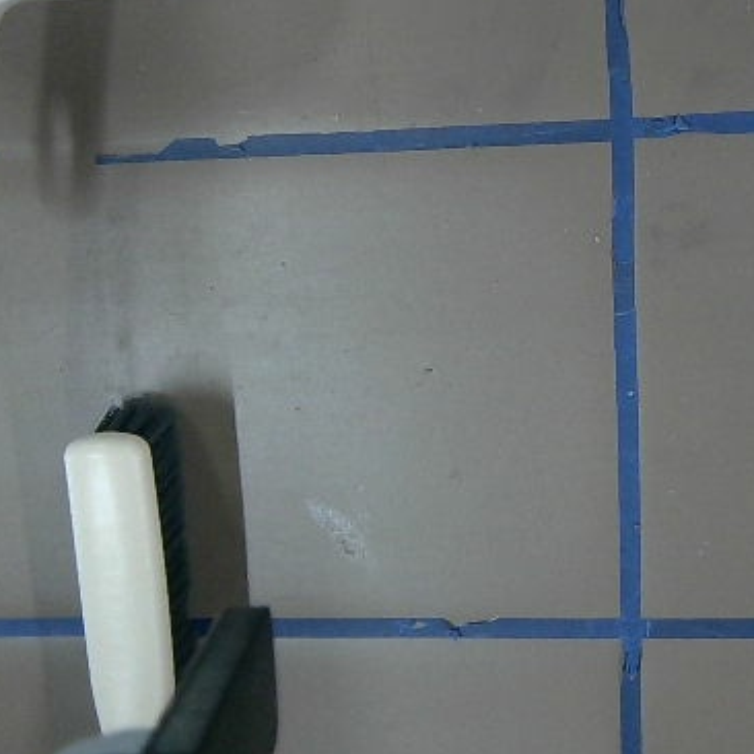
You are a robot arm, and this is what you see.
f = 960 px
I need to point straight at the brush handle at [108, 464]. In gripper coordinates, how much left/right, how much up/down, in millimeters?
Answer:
179 millimeters to the left / 53 millimeters down
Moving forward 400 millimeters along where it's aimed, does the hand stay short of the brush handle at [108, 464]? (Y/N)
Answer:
N
